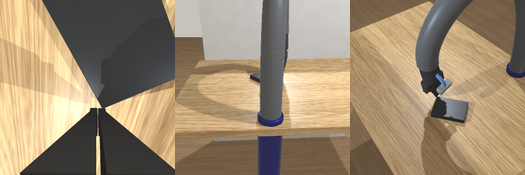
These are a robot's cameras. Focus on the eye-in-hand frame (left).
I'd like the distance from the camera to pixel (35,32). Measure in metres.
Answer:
0.120 metres
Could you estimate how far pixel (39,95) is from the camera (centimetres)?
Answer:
14.3 centimetres
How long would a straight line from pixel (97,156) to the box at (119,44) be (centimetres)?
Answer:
16.5 centimetres
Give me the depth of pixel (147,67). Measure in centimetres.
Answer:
7.9 centimetres
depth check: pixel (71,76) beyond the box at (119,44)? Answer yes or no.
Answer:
Yes
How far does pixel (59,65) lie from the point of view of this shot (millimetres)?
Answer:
123 millimetres
